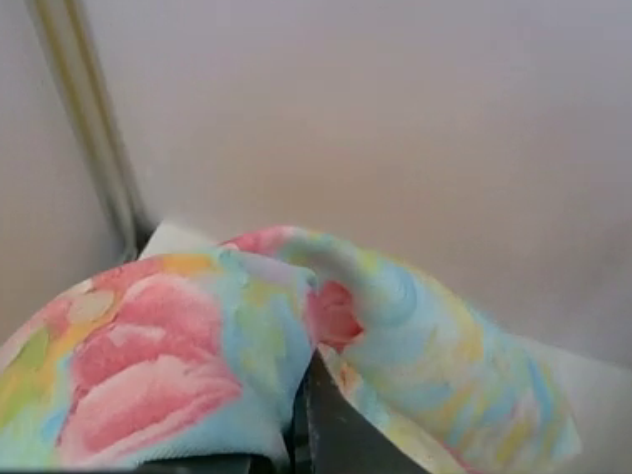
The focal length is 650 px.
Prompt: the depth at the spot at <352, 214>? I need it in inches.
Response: Somewhere near 24.1 in.

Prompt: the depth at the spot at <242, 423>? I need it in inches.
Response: Somewhere near 3.6 in.

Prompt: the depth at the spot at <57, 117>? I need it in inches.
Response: Somewhere near 22.2 in.

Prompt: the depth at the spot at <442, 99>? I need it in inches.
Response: Somewhere near 18.5 in.

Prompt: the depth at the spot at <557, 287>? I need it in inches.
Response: Somewhere near 23.4 in.

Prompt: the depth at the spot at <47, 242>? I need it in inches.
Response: Somewhere near 23.7 in.

